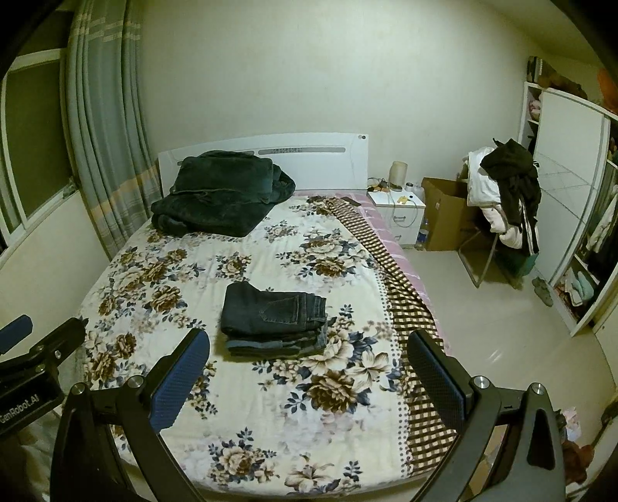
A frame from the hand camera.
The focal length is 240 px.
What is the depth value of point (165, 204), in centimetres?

124.5 centimetres

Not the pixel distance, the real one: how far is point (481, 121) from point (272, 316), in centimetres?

246.1 centimetres

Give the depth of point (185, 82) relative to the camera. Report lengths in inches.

50.3 inches

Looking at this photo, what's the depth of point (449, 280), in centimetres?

170.0 centimetres

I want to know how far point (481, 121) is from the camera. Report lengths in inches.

59.2 inches

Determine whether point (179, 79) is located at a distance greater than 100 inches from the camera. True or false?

False

